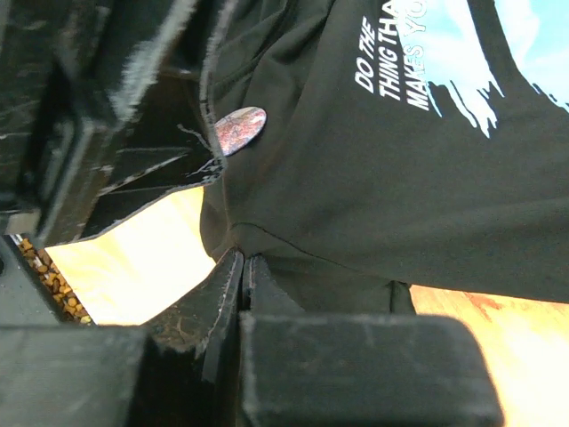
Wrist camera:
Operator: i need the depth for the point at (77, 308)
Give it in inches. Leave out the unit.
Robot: 10.5
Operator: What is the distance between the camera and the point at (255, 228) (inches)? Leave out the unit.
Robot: 7.8
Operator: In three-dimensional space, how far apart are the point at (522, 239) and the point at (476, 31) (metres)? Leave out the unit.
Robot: 0.135
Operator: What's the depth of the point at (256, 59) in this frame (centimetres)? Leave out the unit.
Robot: 24.1
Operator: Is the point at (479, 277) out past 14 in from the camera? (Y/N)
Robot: N
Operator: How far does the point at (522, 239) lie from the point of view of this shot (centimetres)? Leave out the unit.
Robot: 19.5
